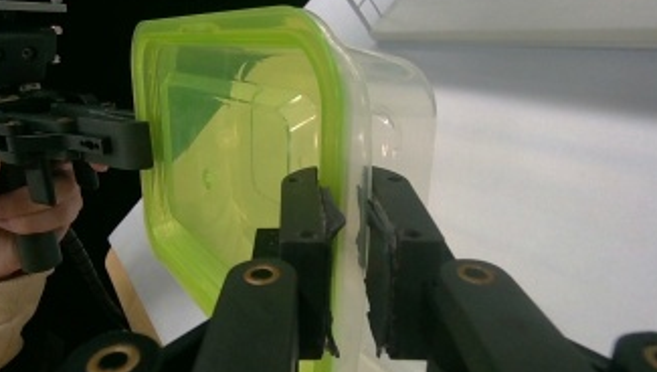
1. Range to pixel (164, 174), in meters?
0.226 m, roughly.
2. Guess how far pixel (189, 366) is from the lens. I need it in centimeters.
Close to 6.1 cm.
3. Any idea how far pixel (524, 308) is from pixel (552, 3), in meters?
About 0.272 m.
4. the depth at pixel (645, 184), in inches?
Estimated at 7.8 in.
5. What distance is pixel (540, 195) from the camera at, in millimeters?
I'd say 223 mm.
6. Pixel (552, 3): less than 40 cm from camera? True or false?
true
